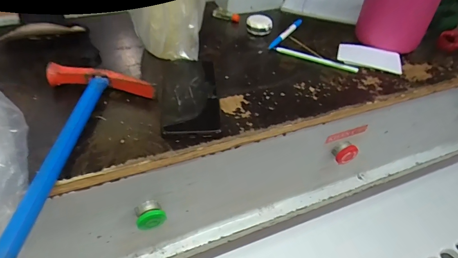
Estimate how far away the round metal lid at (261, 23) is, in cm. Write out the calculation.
Opposite edges: (246, 24), (272, 24)
Physical size parallel to the image plane ≈ 5.1 cm
Size in the image = 272 - 246 = 26 px
Focal length ≈ 330 px
Depth = focal length × physical size / size in the image = 330 × 5.1 / 26 = 64.7 cm
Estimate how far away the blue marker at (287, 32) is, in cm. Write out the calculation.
Opposite edges: (268, 49), (302, 19)
Physical size parallel to the image plane ≈ 8.4 cm
Size in the image = √((302 - 268)² + (49 - 19)²) = 45 px
Depth = focal length × physical size / size in the image = 330 × 8.4 / 45 = 61.6 cm
